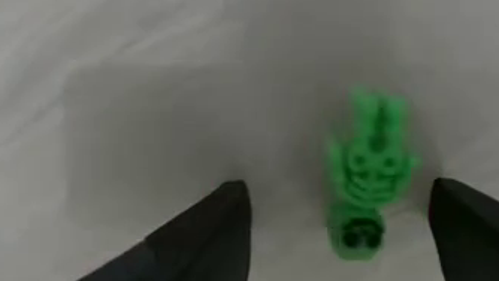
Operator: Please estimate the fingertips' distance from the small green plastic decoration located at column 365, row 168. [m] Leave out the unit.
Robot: 0.015
